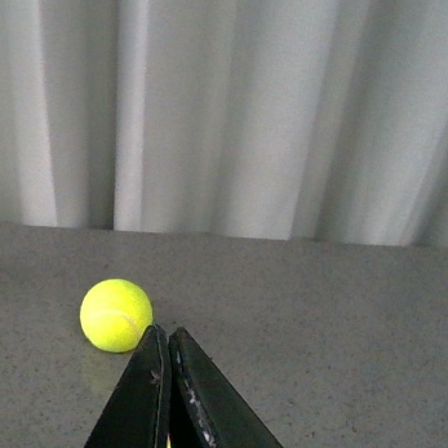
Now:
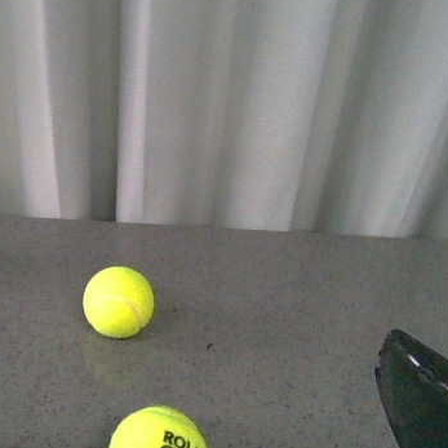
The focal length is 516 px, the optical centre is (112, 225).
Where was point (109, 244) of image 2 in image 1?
[106, 254]
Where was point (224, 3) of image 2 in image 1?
[223, 8]
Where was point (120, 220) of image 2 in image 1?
[118, 228]
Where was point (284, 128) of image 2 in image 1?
[285, 135]
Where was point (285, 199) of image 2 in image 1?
[286, 207]
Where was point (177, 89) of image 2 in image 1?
[176, 96]
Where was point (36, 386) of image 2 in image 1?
[32, 403]
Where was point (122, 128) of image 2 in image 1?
[119, 135]
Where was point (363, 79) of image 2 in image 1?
[365, 85]
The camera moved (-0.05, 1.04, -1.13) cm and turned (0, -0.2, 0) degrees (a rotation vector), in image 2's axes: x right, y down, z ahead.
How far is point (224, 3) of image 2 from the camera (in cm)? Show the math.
In image 1: (223, 8)
Lens distortion: small
With the camera's turn undone = (223, 8) rotated by (0, 0.2, 0) degrees = (225, 8)
Parallax in y = 8 - 3 = 5 px, too small to triangulate
Depth by eye ~ 55.8 cm
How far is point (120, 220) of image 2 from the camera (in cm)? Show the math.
In image 1: (118, 228)
Lens distortion: small
With the camera's turn undone = (118, 228) rotated by (0, 0.2, 0) degrees = (120, 228)
Parallax in y = 228 - 220 = 8 px, too small to triangulate
Depth by eye ~ 71.0 cm
